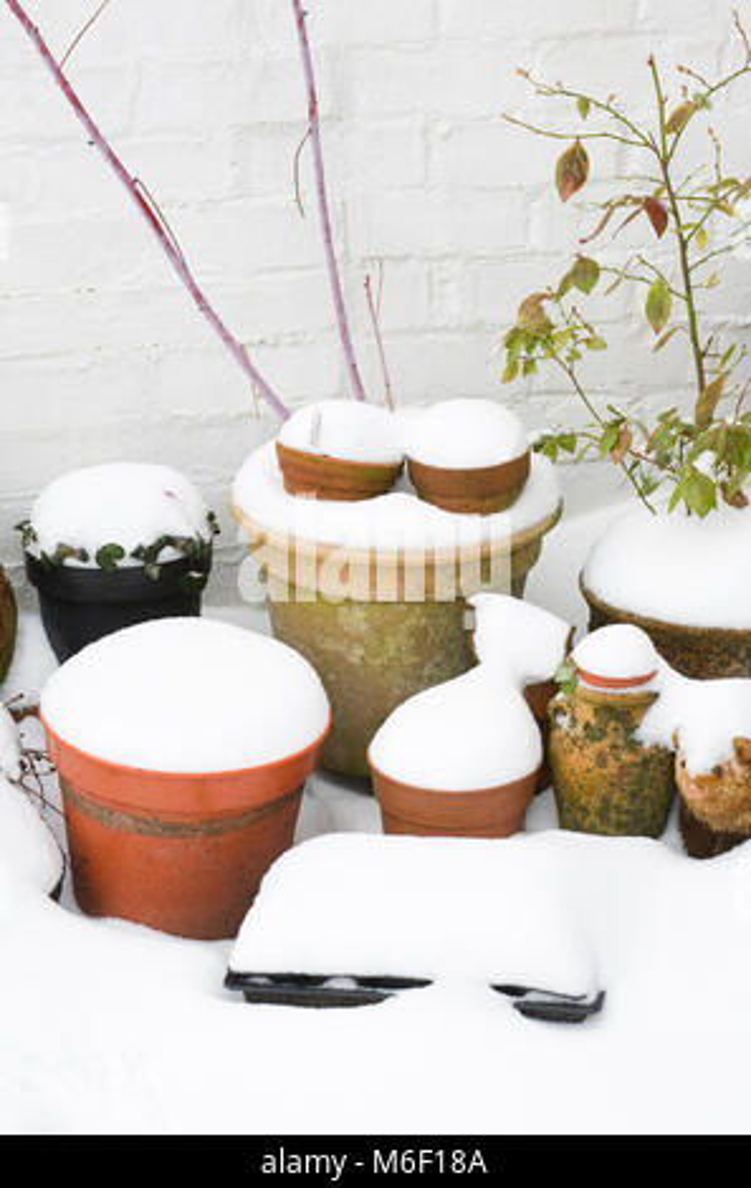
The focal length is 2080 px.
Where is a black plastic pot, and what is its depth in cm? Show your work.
Position in the image: (109, 600)
Endpoints: (41, 607), (203, 585)
Apparent size = √((203 - 41)² + (607 - 585)²) = 163 px
Actual size ≈ 20.4 cm
Depth = focal length × actual size / apparent size = 2080 × 20.4 / 163 = 260.3 cm
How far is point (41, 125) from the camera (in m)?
2.590
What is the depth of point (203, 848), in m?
2.256
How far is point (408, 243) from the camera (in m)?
2.719
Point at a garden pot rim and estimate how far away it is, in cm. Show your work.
Position in the image: (183, 774)
Endpoints: (49, 736), (319, 746)
Apparent size = √((319 - 49)² + (746 - 736)²) = 270 px
Actual size ≈ 28.5 cm
Depth = focal length × actual size / apparent size = 2080 × 28.5 / 270 = 219.6 cm
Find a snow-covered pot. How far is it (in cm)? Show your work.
Position in the image: (383, 587)
Endpoints: (271, 618), (557, 519)
Apparent size = √((557 - 271)² + (618 - 519)²) = 303 px
Actual size ≈ 35.9 cm
Depth = focal length × actual size / apparent size = 2080 × 35.9 / 303 = 246.4 cm
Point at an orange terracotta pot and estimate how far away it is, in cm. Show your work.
Position in the image: (175, 837)
Endpoints: (69, 840), (292, 835)
Apparent size = √((292 - 69)² + (840 - 835)²) = 223 px
Actual size ≈ 24.2 cm
Depth = focal length × actual size / apparent size = 2080 × 24.2 / 223 = 225.7 cm
